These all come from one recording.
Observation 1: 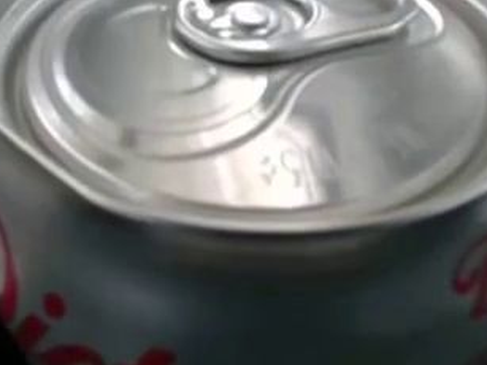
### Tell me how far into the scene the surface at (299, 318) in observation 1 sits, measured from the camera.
5.9 cm

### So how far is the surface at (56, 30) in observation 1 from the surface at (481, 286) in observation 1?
7.2 cm

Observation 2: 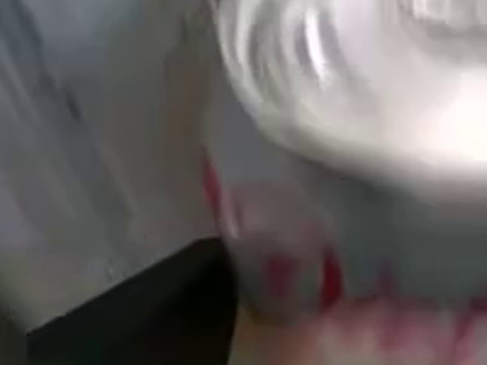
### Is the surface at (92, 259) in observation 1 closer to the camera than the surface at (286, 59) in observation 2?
yep

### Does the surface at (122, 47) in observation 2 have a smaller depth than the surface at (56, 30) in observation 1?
nope

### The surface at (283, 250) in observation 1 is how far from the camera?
5.7 cm

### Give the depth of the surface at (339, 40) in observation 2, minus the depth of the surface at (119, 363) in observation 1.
2.6 cm

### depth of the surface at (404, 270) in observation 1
6.4 cm

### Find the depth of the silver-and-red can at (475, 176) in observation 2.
7.0 cm

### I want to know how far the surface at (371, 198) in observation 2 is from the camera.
7.5 cm

